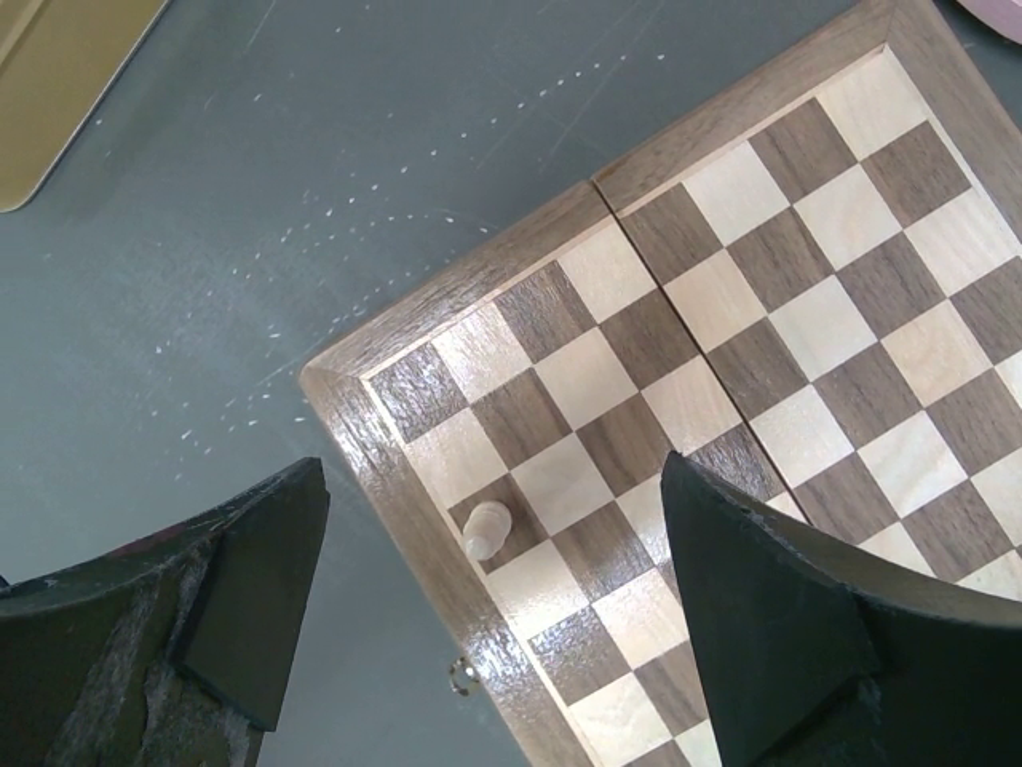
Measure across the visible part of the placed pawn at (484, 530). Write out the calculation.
Physical size ≈ 1.6 cm
Endpoints: (467, 522), (505, 541)
Apparent size = sqrt((505 - 467)^2 + (541 - 522)^2) = 42 px
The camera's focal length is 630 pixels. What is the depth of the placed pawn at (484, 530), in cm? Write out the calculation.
Distance from the camera = focal length * physical size / apparent size = 630 * 1.6 / 42 = 24.0 cm
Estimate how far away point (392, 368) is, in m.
0.253
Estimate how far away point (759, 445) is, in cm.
24.0
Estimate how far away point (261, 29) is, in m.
0.284
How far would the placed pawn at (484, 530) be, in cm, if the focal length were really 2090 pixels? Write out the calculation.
Distance from the camera = focal length * physical size / apparent size = 2090 * 1.6 / 42 = 79.6 cm
